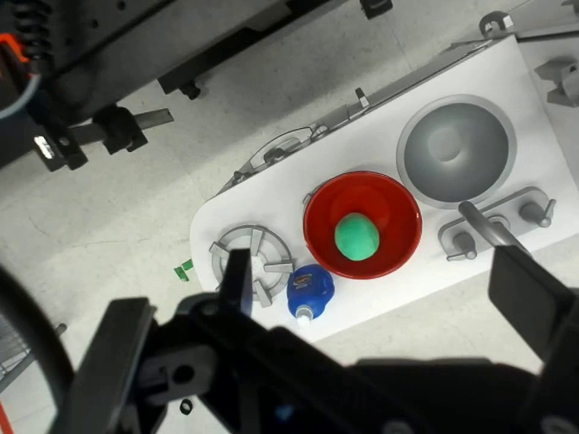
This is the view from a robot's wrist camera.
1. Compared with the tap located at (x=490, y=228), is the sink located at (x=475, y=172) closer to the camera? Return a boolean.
False
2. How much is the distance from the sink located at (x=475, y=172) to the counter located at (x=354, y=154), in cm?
Approx. 18.2 centimeters.
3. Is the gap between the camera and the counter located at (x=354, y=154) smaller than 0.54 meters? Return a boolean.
False
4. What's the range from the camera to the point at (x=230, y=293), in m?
Approx. 0.124 meters.
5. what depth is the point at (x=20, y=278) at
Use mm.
Approx. 1353 millimeters.
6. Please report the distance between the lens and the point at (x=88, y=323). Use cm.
Approx. 138.5 centimeters.
